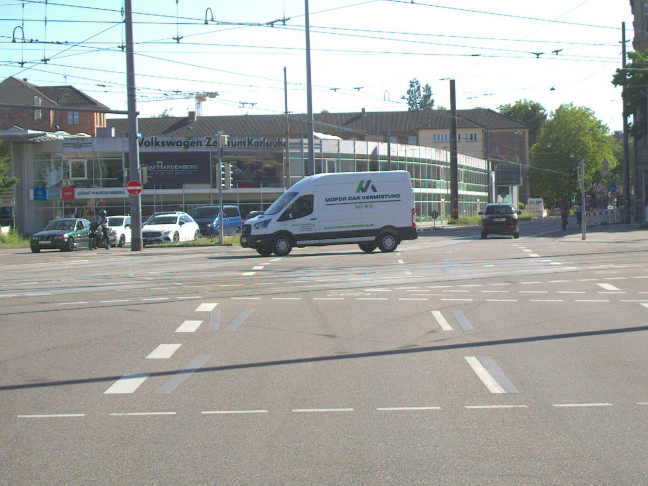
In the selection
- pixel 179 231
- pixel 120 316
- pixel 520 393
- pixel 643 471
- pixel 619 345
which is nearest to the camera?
pixel 643 471

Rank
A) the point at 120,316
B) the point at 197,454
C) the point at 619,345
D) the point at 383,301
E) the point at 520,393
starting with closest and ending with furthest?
the point at 197,454 < the point at 520,393 < the point at 619,345 < the point at 120,316 < the point at 383,301

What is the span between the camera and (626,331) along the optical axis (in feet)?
59.8

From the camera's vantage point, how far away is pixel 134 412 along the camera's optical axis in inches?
441

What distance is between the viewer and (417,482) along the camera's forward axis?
324 inches

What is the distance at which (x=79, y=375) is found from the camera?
13.8 m

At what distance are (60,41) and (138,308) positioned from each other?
57.0 ft

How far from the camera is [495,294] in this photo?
79.4ft

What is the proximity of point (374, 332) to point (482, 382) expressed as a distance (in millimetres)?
5346

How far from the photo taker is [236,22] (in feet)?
99.6

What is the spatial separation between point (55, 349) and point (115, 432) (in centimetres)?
598

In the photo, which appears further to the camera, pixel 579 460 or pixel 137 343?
pixel 137 343

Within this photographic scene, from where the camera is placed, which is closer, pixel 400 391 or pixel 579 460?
pixel 579 460

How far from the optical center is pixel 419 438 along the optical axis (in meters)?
9.86

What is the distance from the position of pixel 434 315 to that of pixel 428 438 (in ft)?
34.7

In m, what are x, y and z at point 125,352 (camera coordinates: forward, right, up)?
(15.86, -2.20, -1.21)

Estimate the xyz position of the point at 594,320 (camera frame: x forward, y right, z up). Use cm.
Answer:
(1946, 369, -105)

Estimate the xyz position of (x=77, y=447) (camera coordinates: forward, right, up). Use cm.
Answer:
(949, -163, -135)

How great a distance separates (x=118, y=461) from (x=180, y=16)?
21.0m

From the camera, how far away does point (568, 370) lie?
14.1m

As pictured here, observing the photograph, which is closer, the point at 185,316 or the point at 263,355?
the point at 263,355

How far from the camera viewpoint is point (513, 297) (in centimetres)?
2350

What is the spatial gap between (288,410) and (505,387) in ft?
7.63
